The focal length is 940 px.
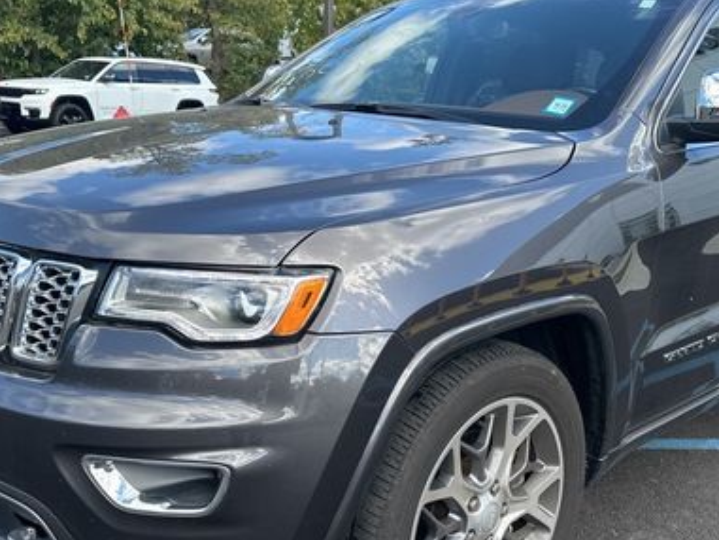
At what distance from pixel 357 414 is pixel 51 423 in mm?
612

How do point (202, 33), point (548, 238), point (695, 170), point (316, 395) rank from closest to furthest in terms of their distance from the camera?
point (316, 395), point (548, 238), point (695, 170), point (202, 33)

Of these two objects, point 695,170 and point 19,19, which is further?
point 19,19

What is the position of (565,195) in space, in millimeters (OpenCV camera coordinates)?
(530, -191, 2408)

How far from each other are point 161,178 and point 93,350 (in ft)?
1.59

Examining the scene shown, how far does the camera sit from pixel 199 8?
76.8 ft

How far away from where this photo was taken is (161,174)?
223 cm

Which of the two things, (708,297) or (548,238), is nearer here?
(548,238)

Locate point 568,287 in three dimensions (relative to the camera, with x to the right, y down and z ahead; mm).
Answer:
(530, 46, 2354)

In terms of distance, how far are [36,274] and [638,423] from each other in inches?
71.2

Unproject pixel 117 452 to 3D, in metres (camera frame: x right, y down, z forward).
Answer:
(-0.48, 0.36, 1.84)

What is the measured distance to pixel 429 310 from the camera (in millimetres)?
2016

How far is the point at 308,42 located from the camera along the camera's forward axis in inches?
978

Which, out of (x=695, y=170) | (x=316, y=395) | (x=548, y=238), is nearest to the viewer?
(x=316, y=395)

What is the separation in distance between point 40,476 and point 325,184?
2.87ft

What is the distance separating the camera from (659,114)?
2786 millimetres

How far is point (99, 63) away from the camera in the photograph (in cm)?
1796

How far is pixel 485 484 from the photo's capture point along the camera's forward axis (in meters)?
2.30

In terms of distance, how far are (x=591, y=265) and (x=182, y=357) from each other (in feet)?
3.71

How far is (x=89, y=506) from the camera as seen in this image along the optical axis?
188cm

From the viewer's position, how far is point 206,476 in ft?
6.05

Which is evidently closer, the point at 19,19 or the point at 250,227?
the point at 250,227

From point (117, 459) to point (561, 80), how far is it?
6.17ft
